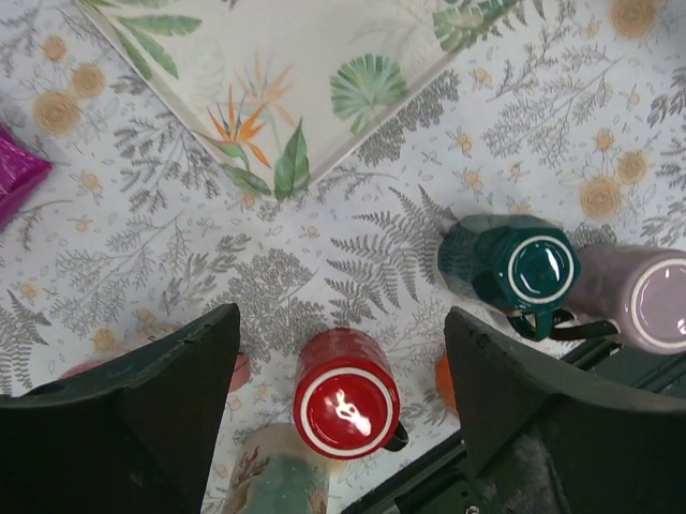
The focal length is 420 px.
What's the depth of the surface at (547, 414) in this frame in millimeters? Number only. 75
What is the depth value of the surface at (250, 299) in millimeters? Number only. 390
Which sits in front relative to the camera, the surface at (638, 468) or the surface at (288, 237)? surface at (638, 468)
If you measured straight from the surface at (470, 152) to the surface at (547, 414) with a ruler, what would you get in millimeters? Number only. 349
